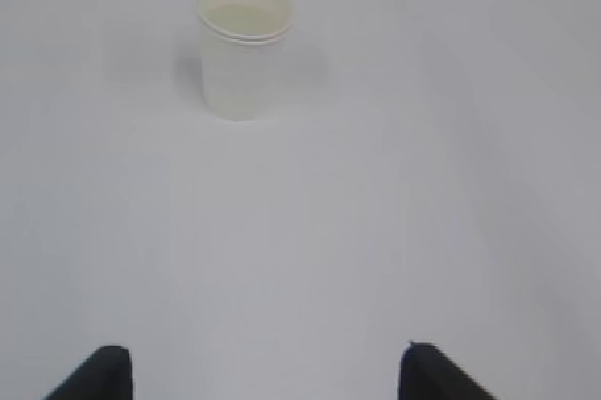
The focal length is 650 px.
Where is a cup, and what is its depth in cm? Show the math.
Location: (244, 15)
Edges: (200, 49), (278, 49)
Size in pixels = 278 − 200 = 78 px
Real size ≈ 5.8 cm
Distance from the camera = focal length × real size / size in pixels = 650 × 5.8 / 78 = 48.3 cm
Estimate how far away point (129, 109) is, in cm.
52.0
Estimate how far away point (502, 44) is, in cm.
63.1
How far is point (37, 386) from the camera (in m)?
0.372
